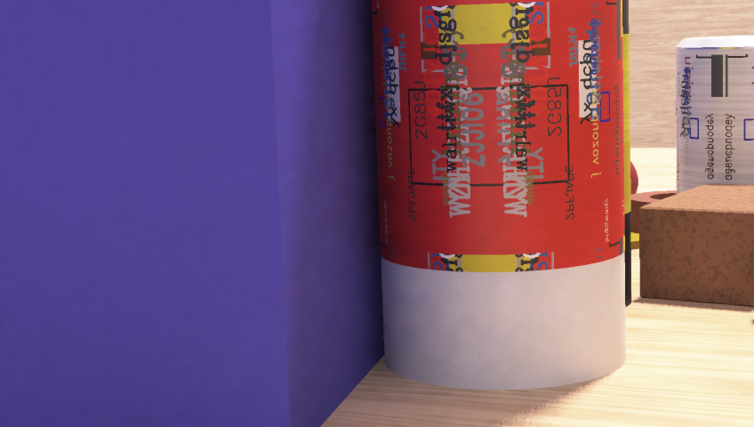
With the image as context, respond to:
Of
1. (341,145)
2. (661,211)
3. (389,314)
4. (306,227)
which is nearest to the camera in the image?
(306,227)

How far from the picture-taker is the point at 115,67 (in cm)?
37.4

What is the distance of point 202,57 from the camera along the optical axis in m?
0.368

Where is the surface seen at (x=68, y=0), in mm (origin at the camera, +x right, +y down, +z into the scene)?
(-87, -60, 375)

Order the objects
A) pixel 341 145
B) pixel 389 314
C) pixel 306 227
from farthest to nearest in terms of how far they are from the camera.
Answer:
1. pixel 389 314
2. pixel 341 145
3. pixel 306 227

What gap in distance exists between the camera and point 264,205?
37.0cm

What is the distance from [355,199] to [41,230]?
0.370 ft

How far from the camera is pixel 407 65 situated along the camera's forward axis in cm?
44.2

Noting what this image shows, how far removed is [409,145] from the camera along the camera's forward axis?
1.462 ft

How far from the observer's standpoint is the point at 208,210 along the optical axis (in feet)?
1.228

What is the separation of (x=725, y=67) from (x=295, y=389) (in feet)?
1.124

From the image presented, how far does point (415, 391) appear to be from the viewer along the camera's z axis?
0.444 metres

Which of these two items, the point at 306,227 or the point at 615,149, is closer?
the point at 306,227

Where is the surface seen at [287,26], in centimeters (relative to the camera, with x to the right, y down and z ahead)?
(-2.5, -5.3, 37.7)

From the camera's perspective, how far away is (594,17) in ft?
1.432

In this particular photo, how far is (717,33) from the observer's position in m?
3.412

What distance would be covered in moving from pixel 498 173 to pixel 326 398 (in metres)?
0.092

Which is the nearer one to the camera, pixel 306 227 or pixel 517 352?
pixel 306 227

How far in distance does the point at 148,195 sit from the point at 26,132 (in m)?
0.041

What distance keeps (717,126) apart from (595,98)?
227 mm

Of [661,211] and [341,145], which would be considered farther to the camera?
[661,211]

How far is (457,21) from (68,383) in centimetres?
16.7

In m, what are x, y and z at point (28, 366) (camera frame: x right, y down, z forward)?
(-0.104, 0.046, 0.394)
